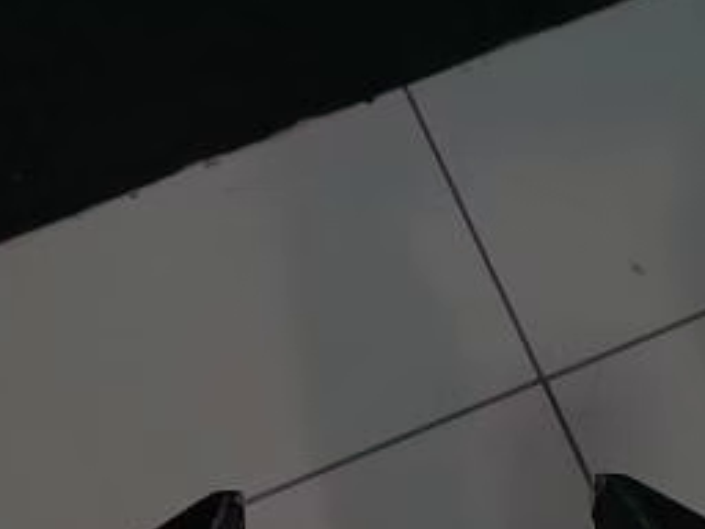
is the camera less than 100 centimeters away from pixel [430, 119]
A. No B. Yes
B
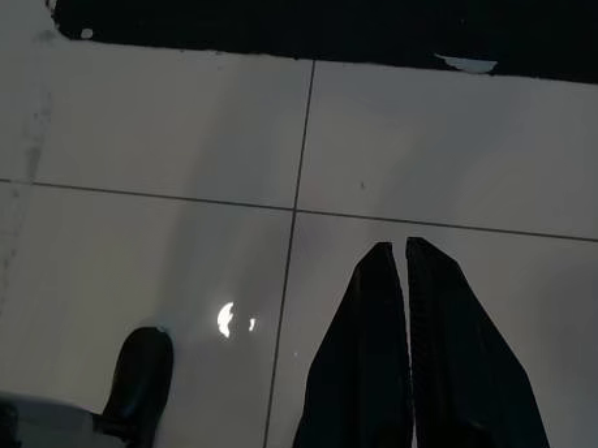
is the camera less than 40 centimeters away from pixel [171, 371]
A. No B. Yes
A
